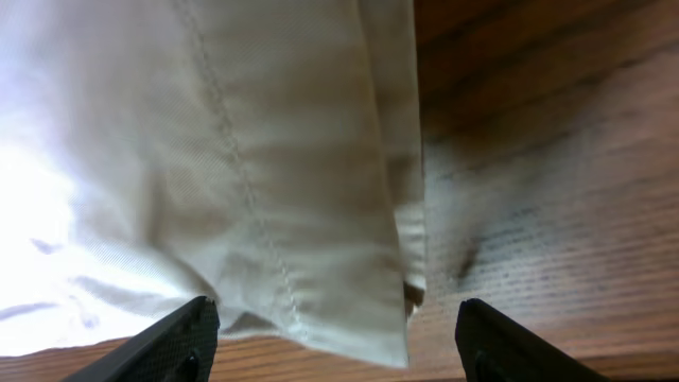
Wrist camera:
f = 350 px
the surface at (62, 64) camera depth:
6.3 cm
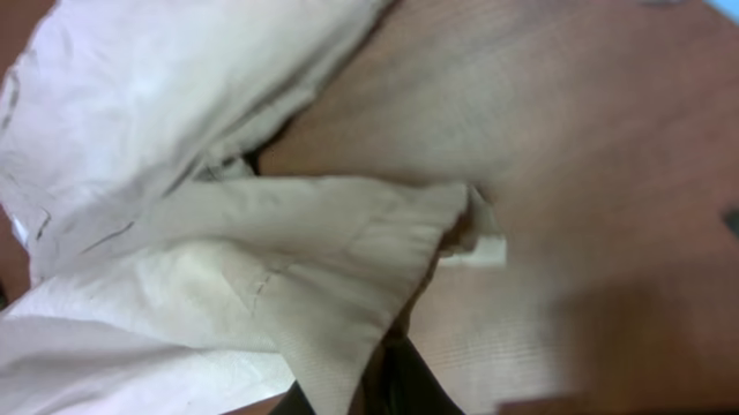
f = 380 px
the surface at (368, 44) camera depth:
29.6 cm
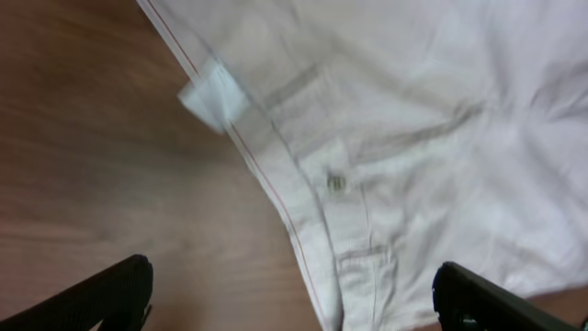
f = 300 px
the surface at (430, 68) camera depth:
25.0 cm
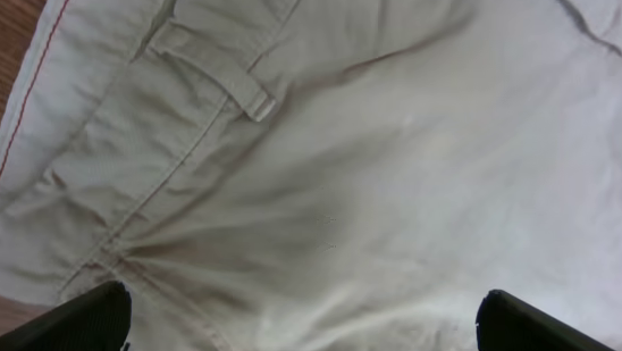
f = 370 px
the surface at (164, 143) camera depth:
17.0 cm
